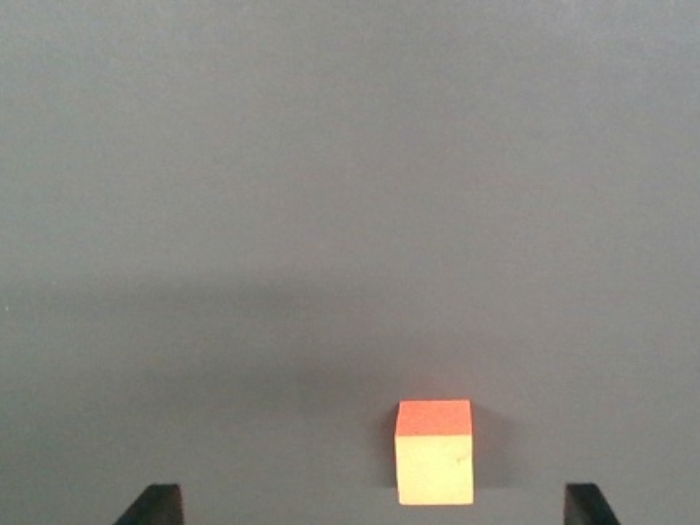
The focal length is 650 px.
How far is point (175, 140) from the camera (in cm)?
51.4
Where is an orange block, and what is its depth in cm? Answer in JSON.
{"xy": [435, 430], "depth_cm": 51.3}
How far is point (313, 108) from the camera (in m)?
0.500
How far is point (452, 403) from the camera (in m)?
0.554
